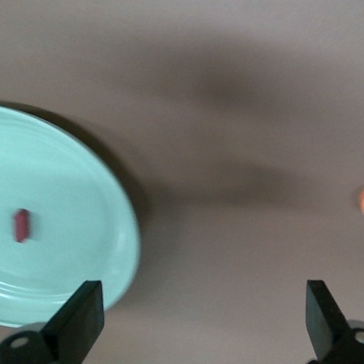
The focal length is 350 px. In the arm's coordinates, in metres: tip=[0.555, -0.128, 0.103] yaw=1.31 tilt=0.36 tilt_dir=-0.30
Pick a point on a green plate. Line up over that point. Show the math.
Green plate: at (73, 198)
Going straight down, the gripper lands at: (214, 176)
Gap right in the image ≈ -0.109 m
Gap up in the image ≈ -0.014 m
Image right, in the arm's axes = (cos(yaw), sin(yaw)) = (cos(1.31), sin(1.31)) = (0.258, 0.966)
Image up, in the arm's axes = (-sin(yaw), cos(yaw)) = (-0.966, 0.258)
Move = gap right * image right + gap up * image up = -0.109 * (0.258, 0.966) + (-0.014) * (-0.966, 0.258) = (-0.015, -0.109) m
New position = tip + move = (0.555, -0.128) + (-0.015, -0.109) = (0.540, -0.237) m
Distance to move = sqrt((-0.015)^2 + (-0.109)^2) = 0.110 m
Lined up before the move (within 0.02 m)? 0.110 >= 0.02, so no
